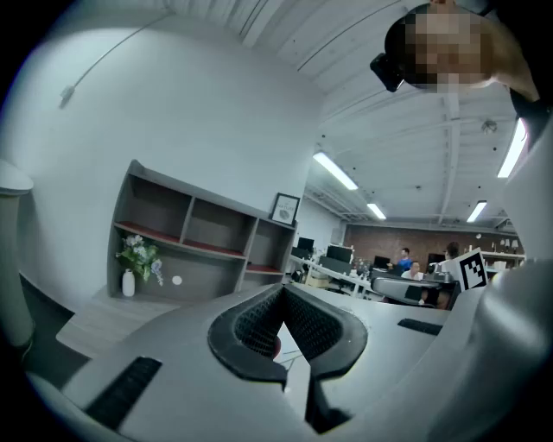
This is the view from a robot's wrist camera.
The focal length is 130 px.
Could you tell me how far apart the surface at column 369, row 230 and the surface at column 351, row 171 really are?
1. 4.9 metres 2. 3.1 metres 3. 1.9 metres 4. 1.2 metres
2
How far away from the viewer does the surface at column 223, row 137 sit?
1. 0.6 metres 2. 1.0 metres 3. 0.4 metres 4. 0.2 metres
1
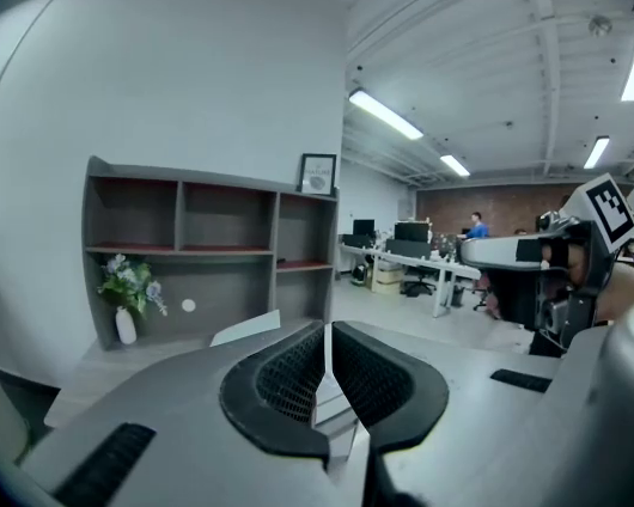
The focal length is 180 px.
Could you tell me how far apart the surface at column 465, row 179 and the surface at column 434, row 105 really are?
1. 3.0 metres 2. 5.9 metres
1
How far away from the viewer does the surface at column 340, row 312 sit?
1. 1.6 metres 2. 1.1 metres 3. 2.4 metres
3
